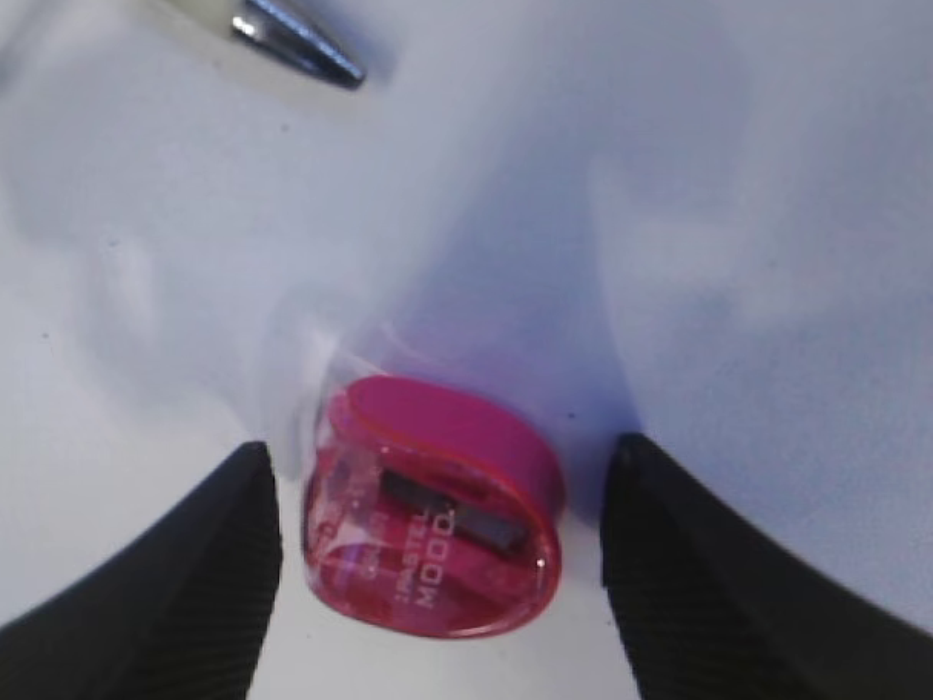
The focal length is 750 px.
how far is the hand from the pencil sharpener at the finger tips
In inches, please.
0.5 inches
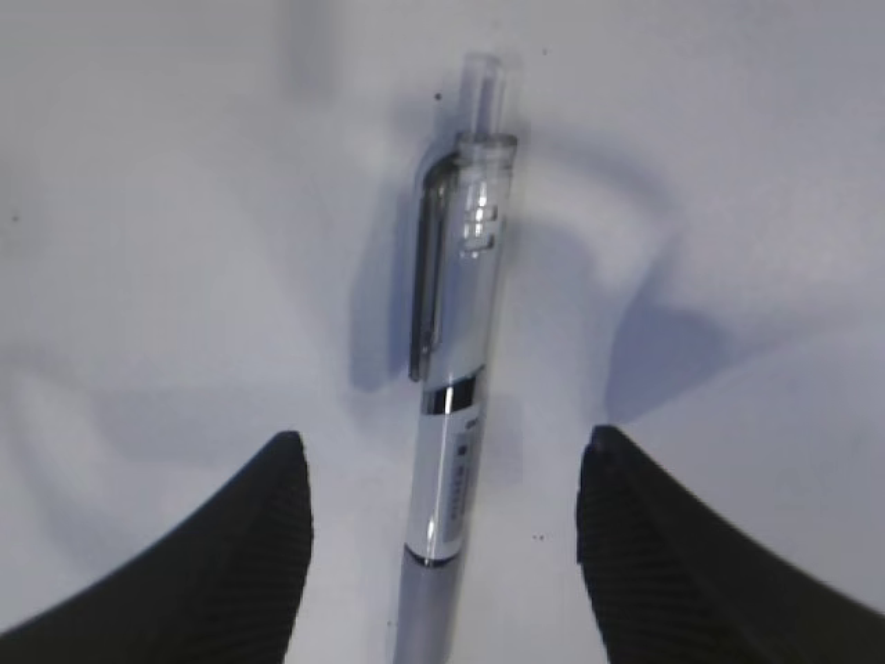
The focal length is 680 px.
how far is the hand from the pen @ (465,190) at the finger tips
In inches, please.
1.8 inches
